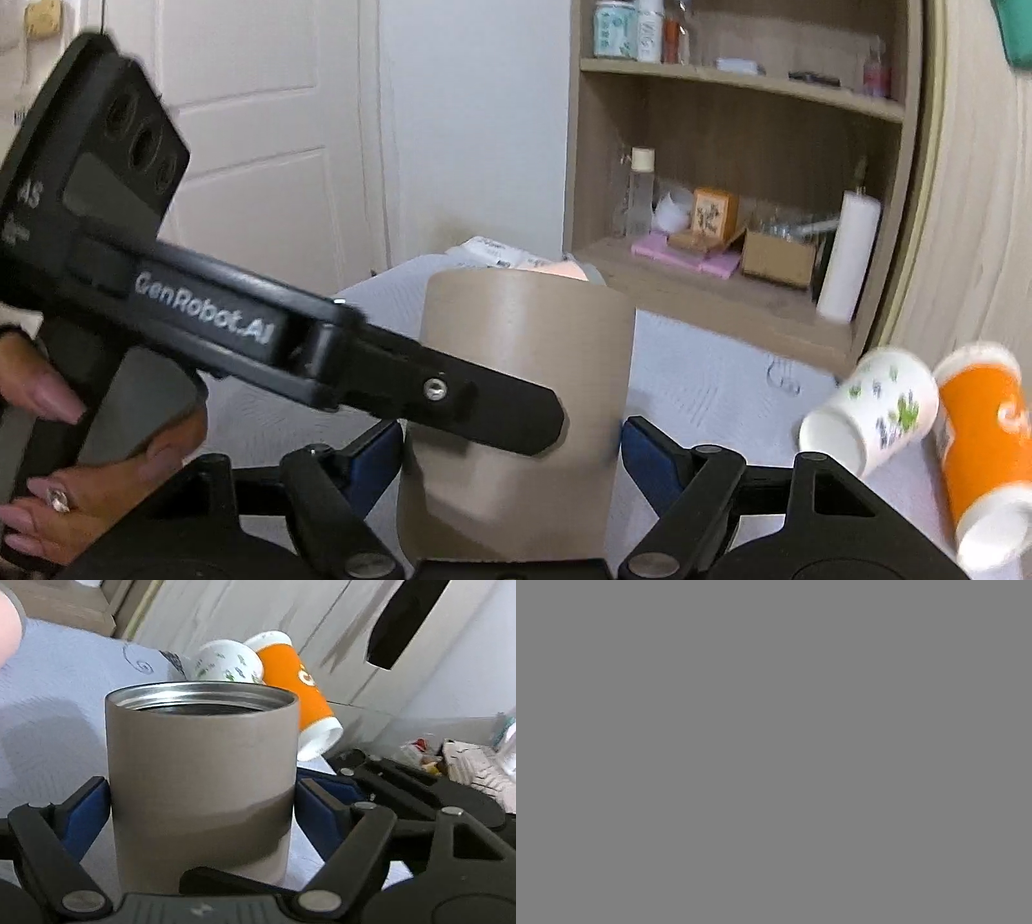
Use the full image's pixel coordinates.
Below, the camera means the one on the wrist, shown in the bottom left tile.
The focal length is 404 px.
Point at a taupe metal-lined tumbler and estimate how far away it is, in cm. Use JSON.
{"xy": [202, 772], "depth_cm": 11.2}
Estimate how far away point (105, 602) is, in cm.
68.6
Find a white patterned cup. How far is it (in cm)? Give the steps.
Pixel: (229, 663)
Endpoints: (191, 659), (261, 662)
Span in pixels = √((261 - 191)² + (662 - 659)²) = 70 px
True span ≈ 6.8 cm
Distance from the camera = focal length · true span / span in pixels = 404 · 6.8 / 70 = 39.2 cm
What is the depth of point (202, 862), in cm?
12.0
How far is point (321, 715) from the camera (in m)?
0.400
